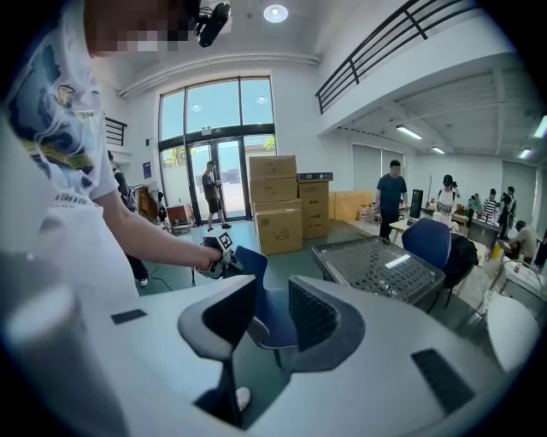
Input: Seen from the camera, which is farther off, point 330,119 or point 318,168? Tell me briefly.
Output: Between point 330,119 and point 318,168, the more distant from the lens is point 318,168.
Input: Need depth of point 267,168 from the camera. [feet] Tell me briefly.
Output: Point 267,168 is at a depth of 7 ft.
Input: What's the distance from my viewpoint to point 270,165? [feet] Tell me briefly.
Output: Looking through the camera, point 270,165 is about 7 ft away.
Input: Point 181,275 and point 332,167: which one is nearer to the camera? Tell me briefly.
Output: Looking at point 181,275 and point 332,167, the camera sits closer to point 181,275.
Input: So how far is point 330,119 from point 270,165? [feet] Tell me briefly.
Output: The segment joining point 330,119 and point 270,165 has a length of 7 ft.
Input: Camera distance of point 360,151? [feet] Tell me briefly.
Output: Point 360,151 lies at roughly 12 ft from the camera.
